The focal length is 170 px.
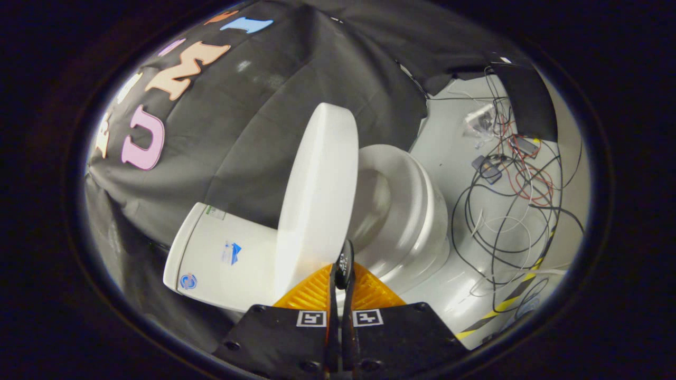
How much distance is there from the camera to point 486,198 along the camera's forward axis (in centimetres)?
42.0

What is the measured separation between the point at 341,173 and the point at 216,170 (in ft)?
2.130

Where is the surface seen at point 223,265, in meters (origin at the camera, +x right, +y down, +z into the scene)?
(-0.288, 0.192, 0.315)

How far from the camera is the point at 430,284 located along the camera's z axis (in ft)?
1.367

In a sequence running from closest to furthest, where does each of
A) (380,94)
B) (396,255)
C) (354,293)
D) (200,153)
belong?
(354,293), (396,255), (200,153), (380,94)

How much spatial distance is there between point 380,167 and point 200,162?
0.664 metres

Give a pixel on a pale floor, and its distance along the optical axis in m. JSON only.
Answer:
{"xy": [448, 143], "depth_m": 0.637}

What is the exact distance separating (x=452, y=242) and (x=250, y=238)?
0.607 m

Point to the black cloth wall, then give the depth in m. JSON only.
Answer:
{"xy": [254, 132], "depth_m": 0.553}

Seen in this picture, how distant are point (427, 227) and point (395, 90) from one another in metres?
0.812

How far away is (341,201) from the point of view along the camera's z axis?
123 millimetres

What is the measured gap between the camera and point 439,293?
0.377 meters

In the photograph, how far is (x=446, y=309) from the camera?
1.063 ft

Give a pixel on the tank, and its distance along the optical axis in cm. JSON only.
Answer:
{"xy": [222, 259], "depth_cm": 32.6}

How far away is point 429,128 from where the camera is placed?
774 mm

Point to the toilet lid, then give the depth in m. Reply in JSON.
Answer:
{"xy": [316, 195], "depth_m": 0.122}

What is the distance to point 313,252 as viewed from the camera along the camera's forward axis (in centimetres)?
12.5

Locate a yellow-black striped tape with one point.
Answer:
(507, 303)

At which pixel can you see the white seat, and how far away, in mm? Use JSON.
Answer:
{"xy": [416, 211], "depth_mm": 208}

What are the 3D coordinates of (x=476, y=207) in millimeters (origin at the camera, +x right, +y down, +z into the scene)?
(436, 40, 438)

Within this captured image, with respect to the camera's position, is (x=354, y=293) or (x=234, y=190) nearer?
(x=354, y=293)

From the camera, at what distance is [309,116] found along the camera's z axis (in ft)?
2.006

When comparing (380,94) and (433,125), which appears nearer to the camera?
(380,94)
